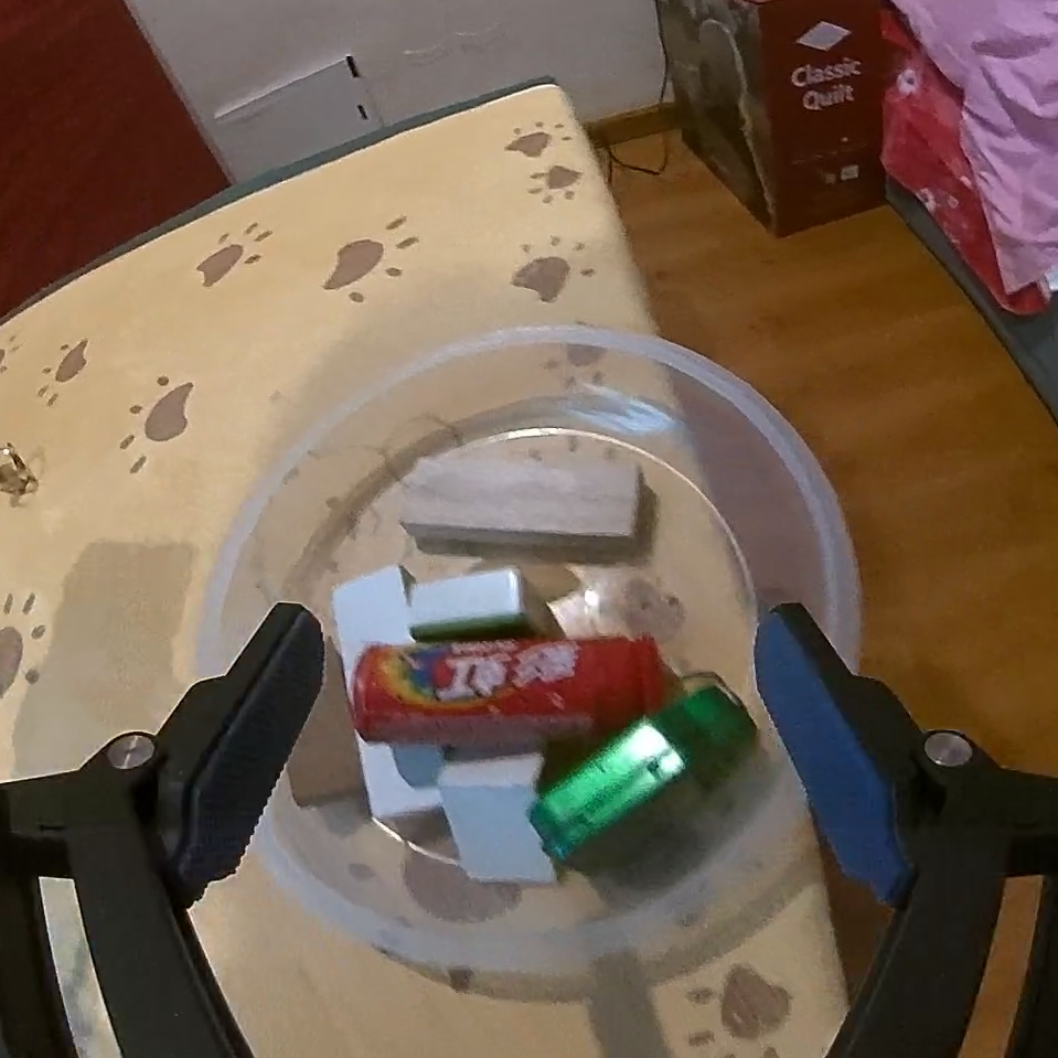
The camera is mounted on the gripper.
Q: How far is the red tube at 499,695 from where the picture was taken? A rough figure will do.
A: About 18 centimeters from the camera.
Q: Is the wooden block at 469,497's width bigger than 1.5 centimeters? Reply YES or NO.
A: YES
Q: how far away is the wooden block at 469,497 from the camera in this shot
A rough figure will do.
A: Somewhere near 25 centimeters.
